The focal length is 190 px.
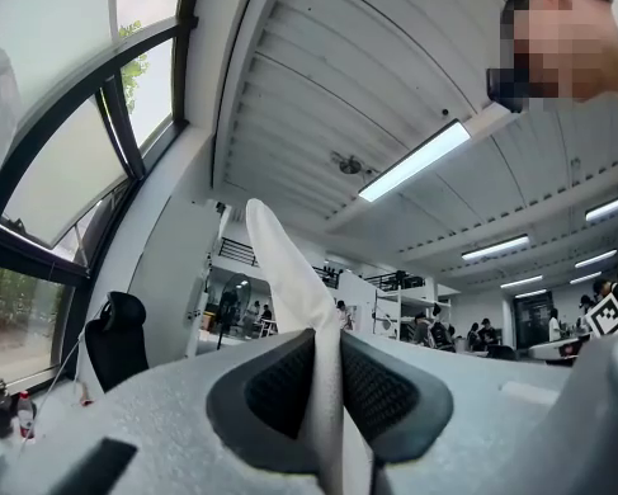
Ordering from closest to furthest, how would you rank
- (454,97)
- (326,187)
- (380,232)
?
(454,97)
(326,187)
(380,232)

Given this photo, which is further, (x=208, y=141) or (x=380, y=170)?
(x=380, y=170)

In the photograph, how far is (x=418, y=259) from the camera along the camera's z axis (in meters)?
3.825

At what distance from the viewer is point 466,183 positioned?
1.764 meters

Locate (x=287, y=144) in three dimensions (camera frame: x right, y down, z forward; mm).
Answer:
(-247, -1114, 1888)

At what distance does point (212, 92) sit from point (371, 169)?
171.9 centimetres

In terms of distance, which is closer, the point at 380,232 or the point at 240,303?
the point at 240,303

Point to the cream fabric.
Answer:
[288,272]

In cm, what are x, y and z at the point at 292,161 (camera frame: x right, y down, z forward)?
(-20.7, -101.4, 212.7)

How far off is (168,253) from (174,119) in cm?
116.7

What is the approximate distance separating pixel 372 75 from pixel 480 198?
208.9 centimetres

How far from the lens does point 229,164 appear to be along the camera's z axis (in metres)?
2.323

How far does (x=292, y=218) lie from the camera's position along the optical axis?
9.767 ft

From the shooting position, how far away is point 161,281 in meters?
1.113

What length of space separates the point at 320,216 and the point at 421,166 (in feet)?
6.437

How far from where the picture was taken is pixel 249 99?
145.1cm

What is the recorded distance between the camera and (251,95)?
4.632 feet

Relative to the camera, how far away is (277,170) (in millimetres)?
2319
